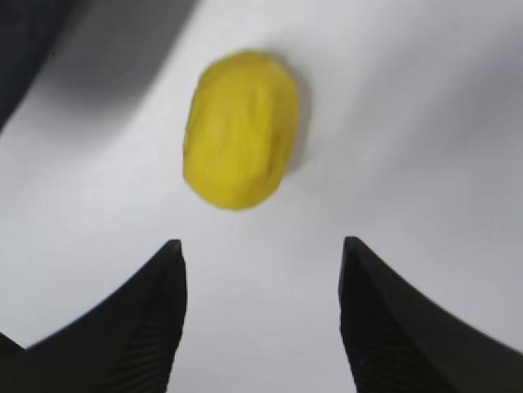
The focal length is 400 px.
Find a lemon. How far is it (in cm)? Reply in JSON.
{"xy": [241, 129], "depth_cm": 16.5}
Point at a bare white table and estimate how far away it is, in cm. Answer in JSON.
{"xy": [424, 147], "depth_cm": 19.1}
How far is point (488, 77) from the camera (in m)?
0.178
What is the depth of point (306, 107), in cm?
19.7
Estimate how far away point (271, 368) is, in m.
0.252
